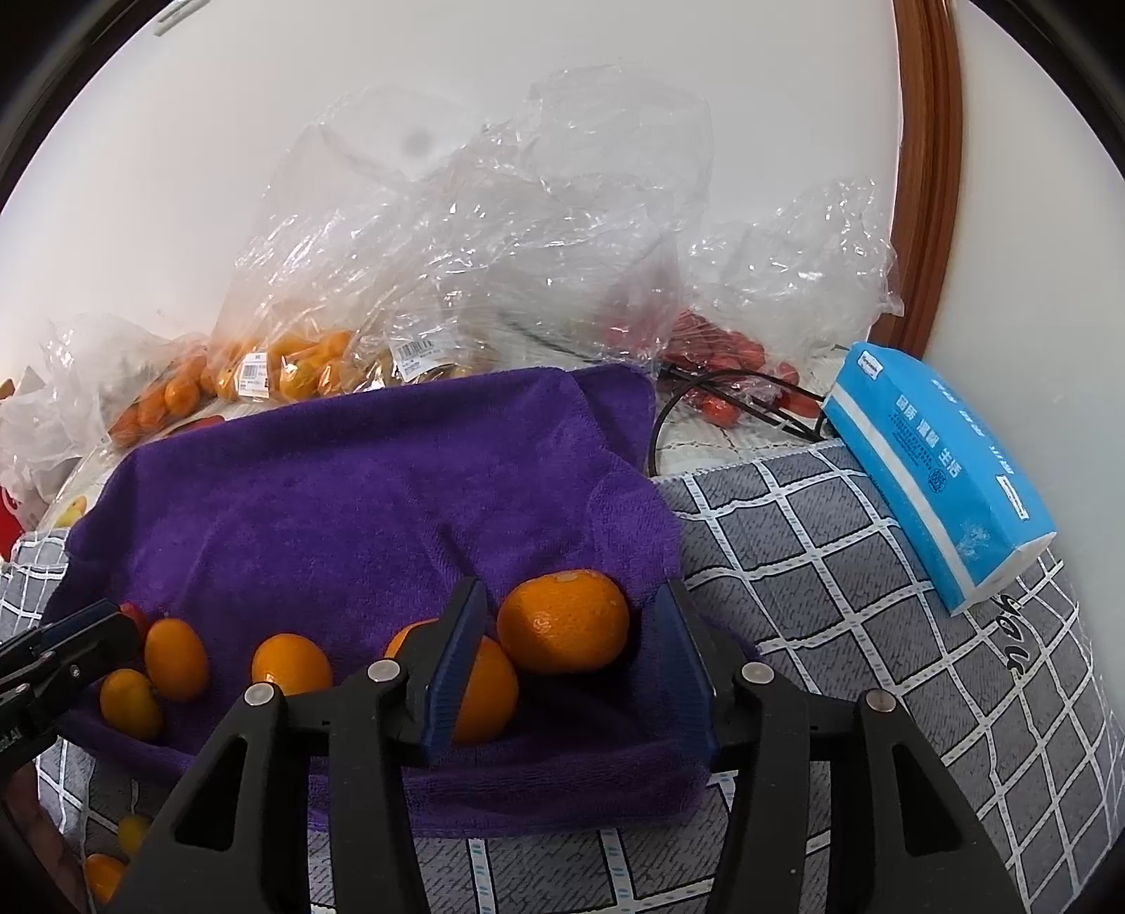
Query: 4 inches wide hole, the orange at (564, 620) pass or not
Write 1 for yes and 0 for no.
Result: 1
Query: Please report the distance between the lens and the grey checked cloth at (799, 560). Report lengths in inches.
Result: 7.0
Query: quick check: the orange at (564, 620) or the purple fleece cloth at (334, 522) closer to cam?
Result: orange
